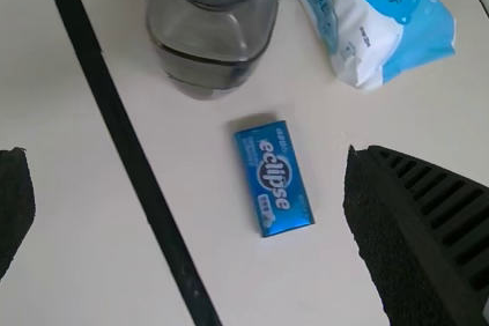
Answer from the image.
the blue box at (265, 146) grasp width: 38 mm
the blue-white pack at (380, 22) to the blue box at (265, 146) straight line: 120 mm
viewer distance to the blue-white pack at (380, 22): 322 mm
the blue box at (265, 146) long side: 75 mm
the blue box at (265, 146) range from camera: 327 mm
